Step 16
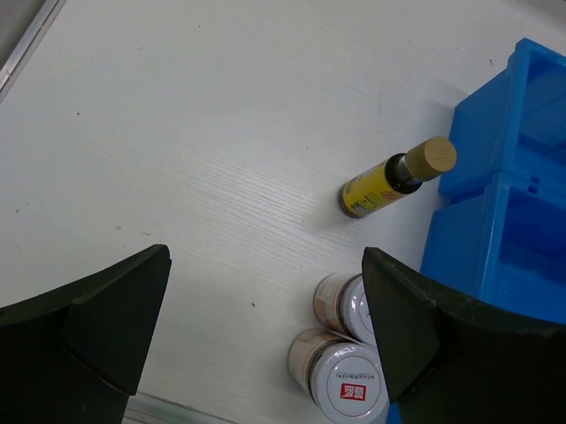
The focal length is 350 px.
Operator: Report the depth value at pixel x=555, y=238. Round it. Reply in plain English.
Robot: Looking through the camera, pixel x=555, y=238 is about 15 inches away.
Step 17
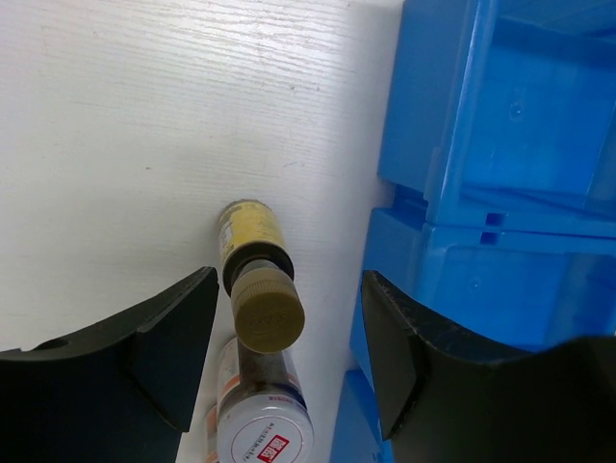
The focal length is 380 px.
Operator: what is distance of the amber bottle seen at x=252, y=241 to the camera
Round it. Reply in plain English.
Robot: The scene depth at the amber bottle seen at x=252, y=241 is 7 inches.
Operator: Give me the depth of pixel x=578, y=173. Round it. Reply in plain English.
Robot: The depth of pixel x=578, y=173 is 13 inches.
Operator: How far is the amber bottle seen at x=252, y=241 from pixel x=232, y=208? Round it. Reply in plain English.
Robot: From the amber bottle seen at x=252, y=241 to pixel x=232, y=208 it is 3 inches.
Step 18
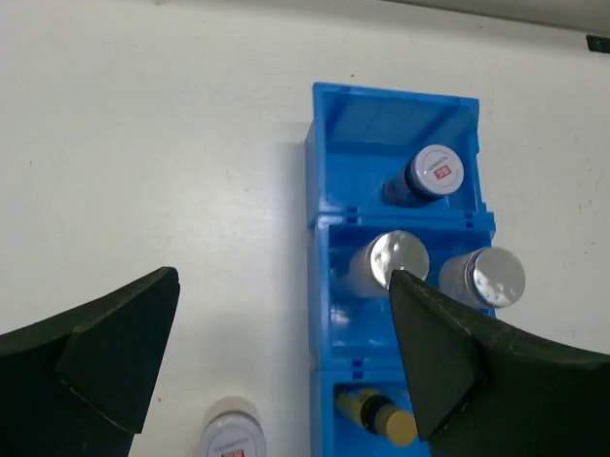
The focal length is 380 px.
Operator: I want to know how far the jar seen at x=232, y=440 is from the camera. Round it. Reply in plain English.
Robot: From the viewpoint of this photo, the jar seen at x=232, y=440 is 13 inches away.
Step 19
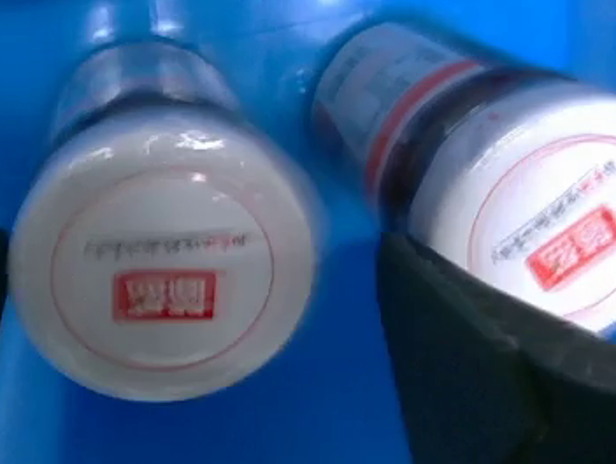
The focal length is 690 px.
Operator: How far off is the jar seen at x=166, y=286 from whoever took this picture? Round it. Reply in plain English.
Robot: From where the picture was taken, the jar seen at x=166, y=286 is about 5 inches away.
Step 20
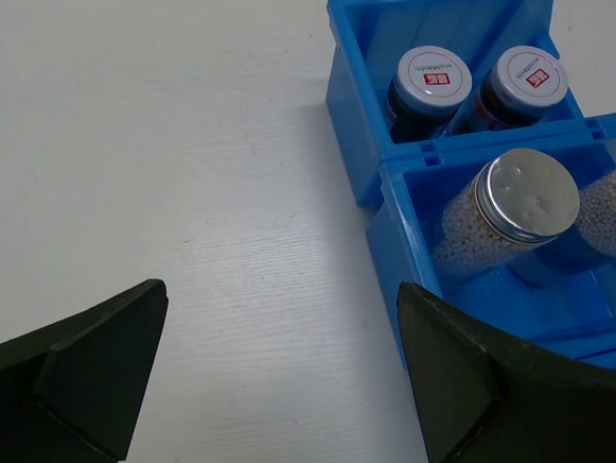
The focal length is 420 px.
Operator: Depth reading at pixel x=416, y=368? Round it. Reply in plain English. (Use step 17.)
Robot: The picture puts pixel x=416, y=368 at a depth of 3 inches.
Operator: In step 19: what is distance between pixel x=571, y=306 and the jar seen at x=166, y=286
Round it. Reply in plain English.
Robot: The distance of pixel x=571, y=306 from the jar seen at x=166, y=286 is about 4 inches.
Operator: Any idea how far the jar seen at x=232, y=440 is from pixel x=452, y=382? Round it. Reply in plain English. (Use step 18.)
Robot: The estimated distance from pixel x=452, y=382 to the jar seen at x=232, y=440 is 12 inches.
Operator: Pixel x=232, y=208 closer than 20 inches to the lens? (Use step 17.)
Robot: yes
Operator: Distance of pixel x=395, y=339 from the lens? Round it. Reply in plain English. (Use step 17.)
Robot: Looking through the camera, pixel x=395, y=339 is about 4 inches away.
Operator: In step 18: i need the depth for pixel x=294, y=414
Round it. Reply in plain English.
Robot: From where the picture was taken, pixel x=294, y=414 is about 17 inches away.
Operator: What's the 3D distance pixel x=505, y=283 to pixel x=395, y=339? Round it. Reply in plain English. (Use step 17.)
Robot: The 3D distance between pixel x=505, y=283 and pixel x=395, y=339 comes to 12 inches.
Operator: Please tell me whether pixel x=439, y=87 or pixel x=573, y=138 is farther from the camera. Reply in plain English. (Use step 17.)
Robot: When pixel x=439, y=87 and pixel x=573, y=138 are compared by camera distance, the farther is pixel x=573, y=138.
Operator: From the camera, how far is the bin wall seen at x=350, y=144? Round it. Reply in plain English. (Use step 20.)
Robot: From the lens, the bin wall seen at x=350, y=144 is about 15 inches away.
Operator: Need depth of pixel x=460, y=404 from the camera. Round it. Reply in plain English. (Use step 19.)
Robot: Pixel x=460, y=404 has a depth from the camera of 4 inches.
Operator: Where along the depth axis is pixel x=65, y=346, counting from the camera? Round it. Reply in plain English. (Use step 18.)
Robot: Pixel x=65, y=346 lies at roughly 3 inches from the camera.
